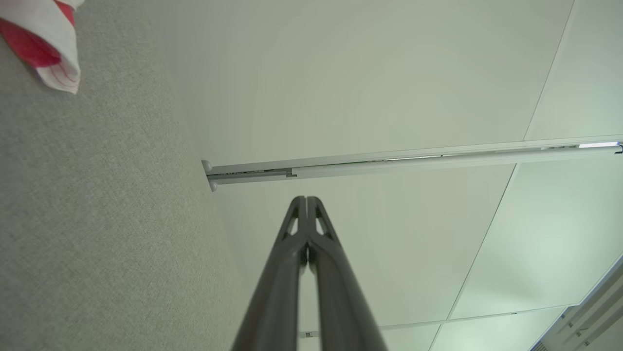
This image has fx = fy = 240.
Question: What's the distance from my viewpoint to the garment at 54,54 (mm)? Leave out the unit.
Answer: 127

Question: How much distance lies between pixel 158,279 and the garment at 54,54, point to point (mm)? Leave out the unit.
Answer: 189

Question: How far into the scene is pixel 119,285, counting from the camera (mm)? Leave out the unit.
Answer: 175

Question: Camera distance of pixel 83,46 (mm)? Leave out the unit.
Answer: 164

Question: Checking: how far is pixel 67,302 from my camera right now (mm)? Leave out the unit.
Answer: 135

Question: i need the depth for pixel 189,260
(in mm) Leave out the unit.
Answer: 287

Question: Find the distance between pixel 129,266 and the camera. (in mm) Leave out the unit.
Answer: 187

